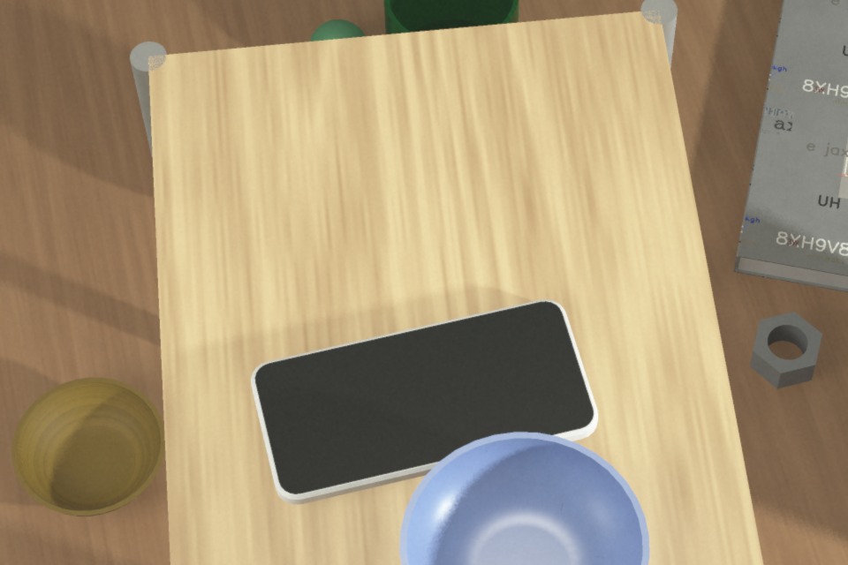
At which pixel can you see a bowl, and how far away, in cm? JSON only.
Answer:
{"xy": [88, 447], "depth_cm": 137.3}

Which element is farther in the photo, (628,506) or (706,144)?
(706,144)

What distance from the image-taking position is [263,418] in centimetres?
102.9

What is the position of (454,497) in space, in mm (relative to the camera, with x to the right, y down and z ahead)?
(13, 95, 1000)

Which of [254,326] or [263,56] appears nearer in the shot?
[254,326]

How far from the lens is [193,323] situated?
41.88 inches

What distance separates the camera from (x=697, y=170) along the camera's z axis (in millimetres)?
1470

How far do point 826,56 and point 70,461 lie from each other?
1.818 ft

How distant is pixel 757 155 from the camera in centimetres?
145.1

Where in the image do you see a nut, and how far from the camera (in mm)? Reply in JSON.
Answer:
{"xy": [794, 335], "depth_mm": 1394}

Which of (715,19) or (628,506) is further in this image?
(715,19)

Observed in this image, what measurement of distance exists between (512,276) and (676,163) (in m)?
0.102

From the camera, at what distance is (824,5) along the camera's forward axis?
1.510 meters

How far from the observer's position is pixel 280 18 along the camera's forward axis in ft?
5.052

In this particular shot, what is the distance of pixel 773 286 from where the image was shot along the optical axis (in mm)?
1424

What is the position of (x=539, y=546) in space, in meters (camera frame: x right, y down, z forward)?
(0.051, 0.116, 0.998)

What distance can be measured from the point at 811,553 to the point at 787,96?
12.36 inches

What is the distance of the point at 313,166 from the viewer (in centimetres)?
110.7

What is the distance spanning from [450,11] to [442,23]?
0.035ft
